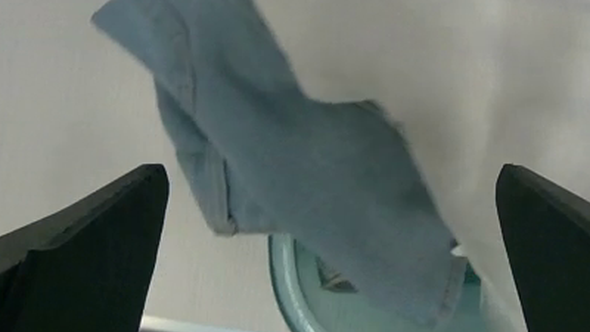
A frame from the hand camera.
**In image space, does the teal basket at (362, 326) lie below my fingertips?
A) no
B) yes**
B) yes

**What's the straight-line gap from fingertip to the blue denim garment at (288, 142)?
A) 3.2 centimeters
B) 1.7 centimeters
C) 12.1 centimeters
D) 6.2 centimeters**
C) 12.1 centimeters

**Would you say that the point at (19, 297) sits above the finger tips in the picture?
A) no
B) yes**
A) no

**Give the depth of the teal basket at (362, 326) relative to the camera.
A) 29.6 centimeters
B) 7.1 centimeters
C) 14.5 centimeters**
A) 29.6 centimeters

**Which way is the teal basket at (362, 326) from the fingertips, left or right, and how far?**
right: 1.4 centimeters

